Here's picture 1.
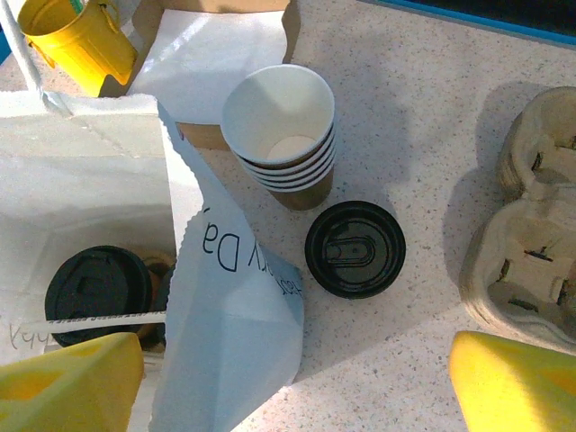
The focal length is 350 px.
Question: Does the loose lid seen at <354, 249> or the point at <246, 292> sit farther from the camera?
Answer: the loose lid seen at <354, 249>

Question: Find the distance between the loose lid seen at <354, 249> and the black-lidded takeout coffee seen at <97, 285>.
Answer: roughly 8.8in

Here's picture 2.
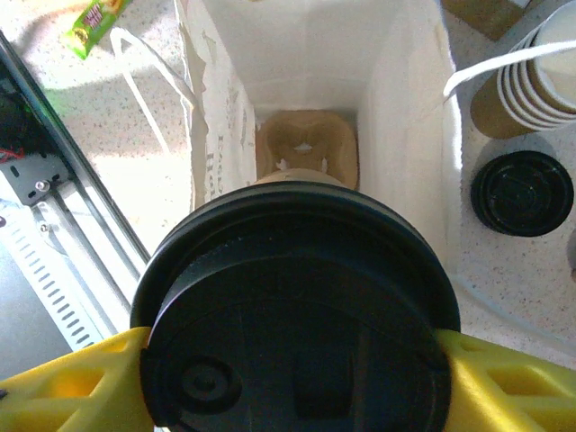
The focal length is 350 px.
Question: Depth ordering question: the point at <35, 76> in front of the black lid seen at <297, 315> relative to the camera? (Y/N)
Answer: N

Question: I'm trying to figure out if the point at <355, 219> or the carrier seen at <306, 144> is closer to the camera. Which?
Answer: the point at <355, 219>

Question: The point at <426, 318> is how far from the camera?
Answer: roughly 3.1in

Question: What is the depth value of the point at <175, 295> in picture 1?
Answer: roughly 4.3in

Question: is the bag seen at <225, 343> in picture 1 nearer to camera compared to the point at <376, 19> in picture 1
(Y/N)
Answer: Y

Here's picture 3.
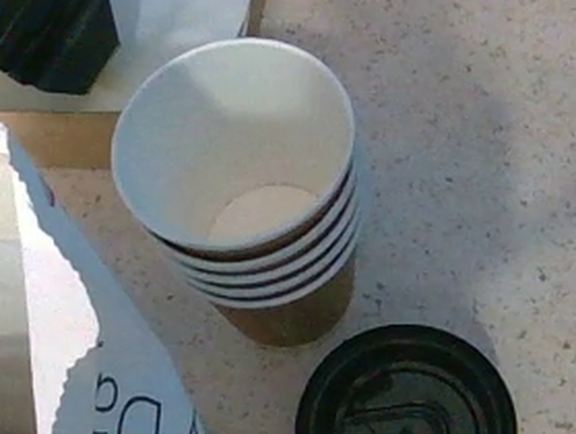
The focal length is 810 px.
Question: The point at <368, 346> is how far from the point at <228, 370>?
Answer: roughly 3.3in

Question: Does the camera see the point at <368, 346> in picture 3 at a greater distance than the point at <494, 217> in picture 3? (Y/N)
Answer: N

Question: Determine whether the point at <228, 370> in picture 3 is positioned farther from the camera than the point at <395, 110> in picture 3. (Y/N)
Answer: N

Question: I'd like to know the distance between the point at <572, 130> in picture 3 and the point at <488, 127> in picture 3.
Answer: roughly 1.7in

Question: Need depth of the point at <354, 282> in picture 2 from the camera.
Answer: roughly 2.8in

